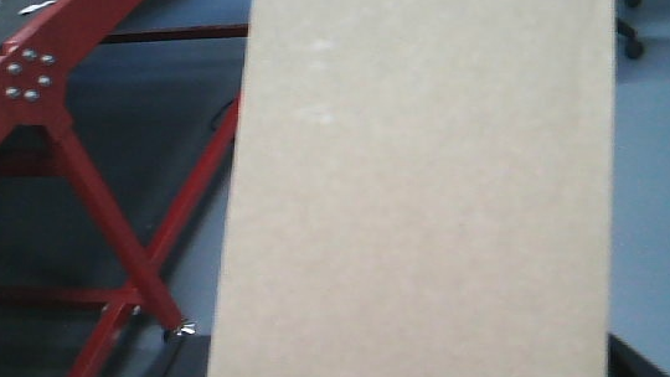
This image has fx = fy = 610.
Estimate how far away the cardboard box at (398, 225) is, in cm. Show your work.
Real size ≈ 5.0 cm
Edge pixels: (225, 221), (610, 230)
Size in pixels = √((610 - 225)² + (230 - 221)²) = 385 px
Distance from the camera = focal length × real size / size in pixels = 610 × 5.0 / 385 = 7.9 cm
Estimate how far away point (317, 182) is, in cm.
8.3
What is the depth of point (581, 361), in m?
0.079
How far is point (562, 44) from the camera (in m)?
0.084
